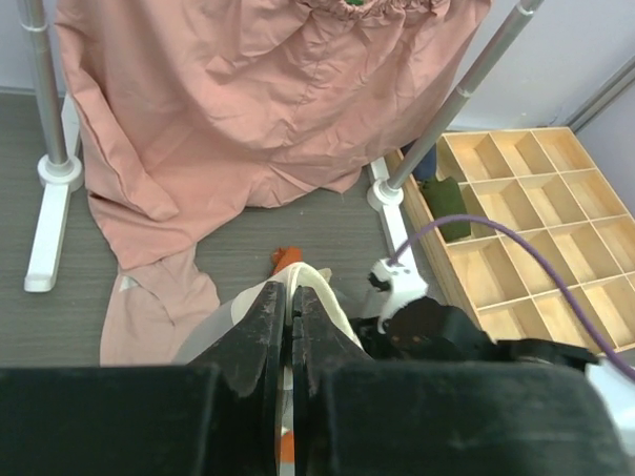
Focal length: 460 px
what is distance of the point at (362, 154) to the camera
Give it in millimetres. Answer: 655 mm
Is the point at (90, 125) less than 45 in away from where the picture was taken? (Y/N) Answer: Y
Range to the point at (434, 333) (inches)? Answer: 15.4 in
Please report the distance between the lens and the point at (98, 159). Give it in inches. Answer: 21.2 in
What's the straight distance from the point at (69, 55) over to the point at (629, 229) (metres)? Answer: 0.964 m
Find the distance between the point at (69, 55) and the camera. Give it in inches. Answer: 17.8 in
